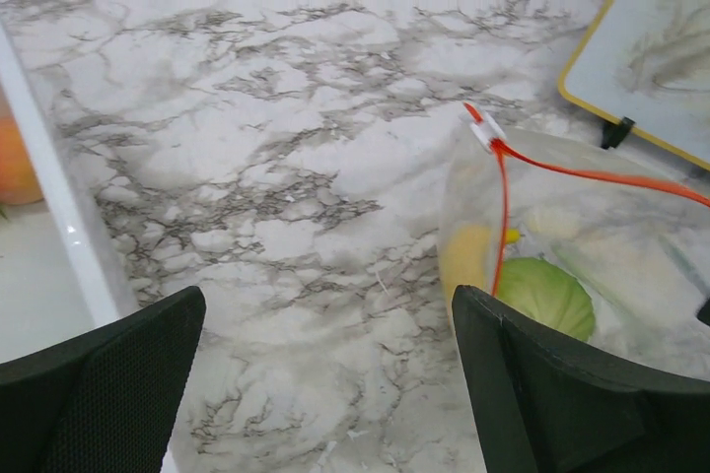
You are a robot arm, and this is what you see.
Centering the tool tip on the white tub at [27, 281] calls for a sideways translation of 10.8 in to the left.
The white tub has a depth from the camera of 14.6 in.
